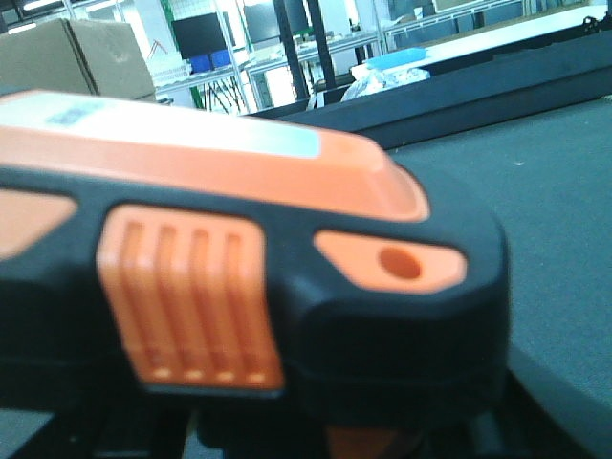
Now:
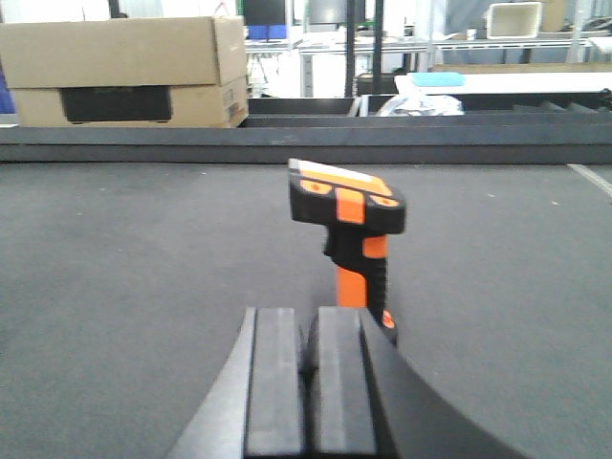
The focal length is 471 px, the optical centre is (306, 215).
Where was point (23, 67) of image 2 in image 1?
out of view
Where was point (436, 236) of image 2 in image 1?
hidden
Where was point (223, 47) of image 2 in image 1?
[96, 56]
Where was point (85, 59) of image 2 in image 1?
out of view
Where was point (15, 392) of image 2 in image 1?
out of view
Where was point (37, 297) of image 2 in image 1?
out of view
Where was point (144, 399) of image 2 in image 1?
out of view
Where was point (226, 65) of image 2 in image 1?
[111, 81]
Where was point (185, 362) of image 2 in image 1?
out of view
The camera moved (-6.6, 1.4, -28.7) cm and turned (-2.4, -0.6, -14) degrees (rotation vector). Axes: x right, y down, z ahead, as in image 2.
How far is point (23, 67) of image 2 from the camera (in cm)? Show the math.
Match in image 1: out of view, so can't triangulate
Depth ≈ 103.0 cm
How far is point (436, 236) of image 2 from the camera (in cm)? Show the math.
Match in image 1: hidden, so can't triangulate
Depth ≈ 67.6 cm
